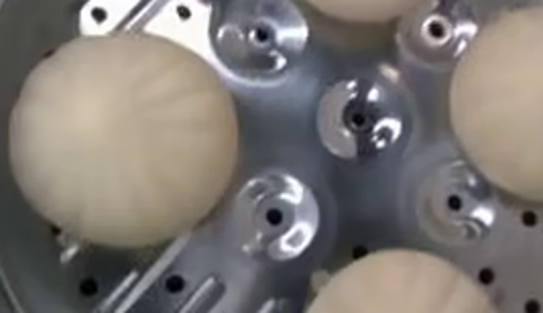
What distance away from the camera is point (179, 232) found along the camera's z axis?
0.783 ft

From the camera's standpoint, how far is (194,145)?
0.734 feet

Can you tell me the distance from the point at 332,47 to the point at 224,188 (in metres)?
0.074

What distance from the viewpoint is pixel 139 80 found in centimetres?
22.1

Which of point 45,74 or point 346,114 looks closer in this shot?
point 45,74

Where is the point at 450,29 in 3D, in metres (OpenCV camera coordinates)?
(0.073, -0.052, 0.270)

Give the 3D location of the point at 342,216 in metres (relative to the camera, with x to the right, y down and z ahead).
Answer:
(0.028, 0.023, 0.258)

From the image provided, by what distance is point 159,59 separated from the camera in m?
0.227

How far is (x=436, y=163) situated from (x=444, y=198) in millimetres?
14

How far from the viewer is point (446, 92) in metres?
0.265

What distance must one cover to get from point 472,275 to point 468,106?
0.070 m

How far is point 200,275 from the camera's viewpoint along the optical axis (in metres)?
0.255

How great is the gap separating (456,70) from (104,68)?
12.0cm

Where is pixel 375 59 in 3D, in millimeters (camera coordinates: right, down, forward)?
(42, -39, 270)

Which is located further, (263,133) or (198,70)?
(263,133)

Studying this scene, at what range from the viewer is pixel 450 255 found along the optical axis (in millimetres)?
255

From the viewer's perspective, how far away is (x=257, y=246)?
25.7 centimetres

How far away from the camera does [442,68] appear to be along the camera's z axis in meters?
0.267

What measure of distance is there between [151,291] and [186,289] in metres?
0.012

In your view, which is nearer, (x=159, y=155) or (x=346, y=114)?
(x=159, y=155)

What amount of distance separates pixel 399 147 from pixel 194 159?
84 millimetres
